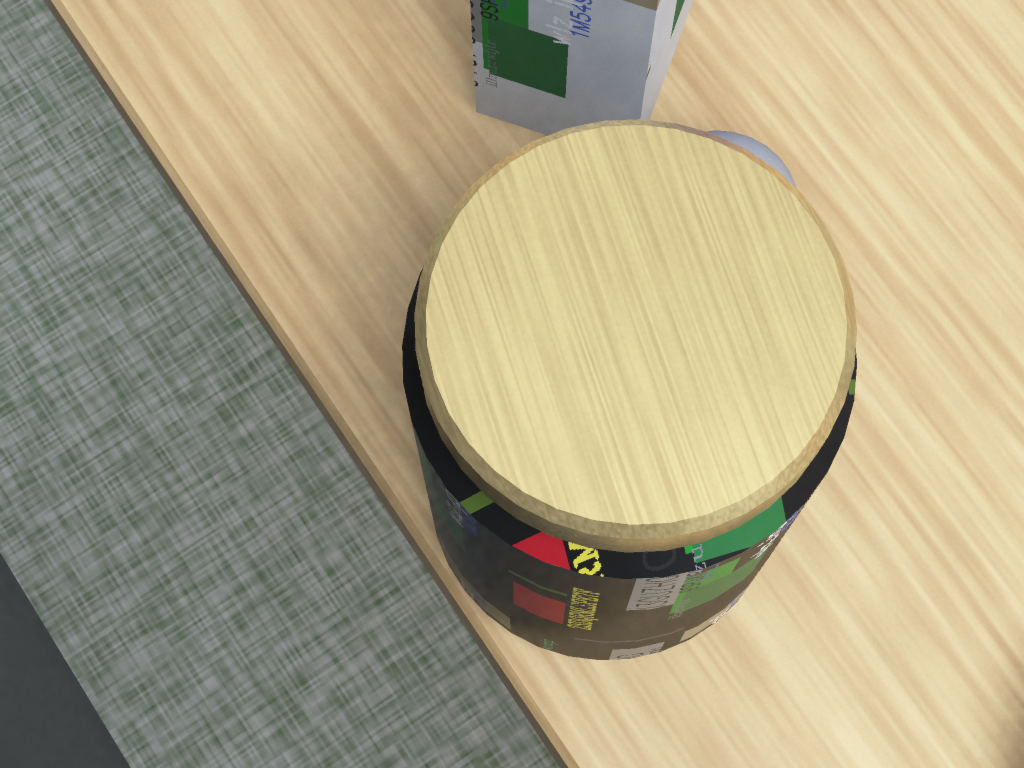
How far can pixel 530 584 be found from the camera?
1.103ft

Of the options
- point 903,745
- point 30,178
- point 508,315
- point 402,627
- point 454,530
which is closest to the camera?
point 508,315

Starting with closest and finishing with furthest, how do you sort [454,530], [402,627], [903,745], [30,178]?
[454,530] → [903,745] → [402,627] → [30,178]

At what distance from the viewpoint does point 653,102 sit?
1.451 feet

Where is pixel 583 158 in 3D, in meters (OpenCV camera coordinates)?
(0.012, -0.039, 0.309)

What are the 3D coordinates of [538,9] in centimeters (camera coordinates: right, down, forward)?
(0.6, -8.1, 38.8)

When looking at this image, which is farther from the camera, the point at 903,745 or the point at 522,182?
the point at 903,745

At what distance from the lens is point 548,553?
30.8cm

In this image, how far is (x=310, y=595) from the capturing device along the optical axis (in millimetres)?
1203

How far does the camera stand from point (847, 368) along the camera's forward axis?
29.9 cm

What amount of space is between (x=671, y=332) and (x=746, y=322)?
0.042 feet

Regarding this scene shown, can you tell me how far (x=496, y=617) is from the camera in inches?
15.81

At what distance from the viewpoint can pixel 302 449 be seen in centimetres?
123.2

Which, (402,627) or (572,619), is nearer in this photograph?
(572,619)

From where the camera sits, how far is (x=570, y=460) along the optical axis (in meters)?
0.29

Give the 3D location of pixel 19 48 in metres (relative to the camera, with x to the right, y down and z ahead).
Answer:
(-0.361, -0.246, 1.319)

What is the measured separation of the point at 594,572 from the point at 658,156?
72 millimetres

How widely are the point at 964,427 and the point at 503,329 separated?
168 mm

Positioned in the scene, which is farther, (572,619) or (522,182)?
(572,619)

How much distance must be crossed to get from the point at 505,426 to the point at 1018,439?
0.18 m

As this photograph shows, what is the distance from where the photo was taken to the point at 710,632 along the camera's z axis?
41.3 cm

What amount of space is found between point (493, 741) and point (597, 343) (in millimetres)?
909

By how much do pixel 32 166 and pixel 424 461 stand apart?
103.3cm
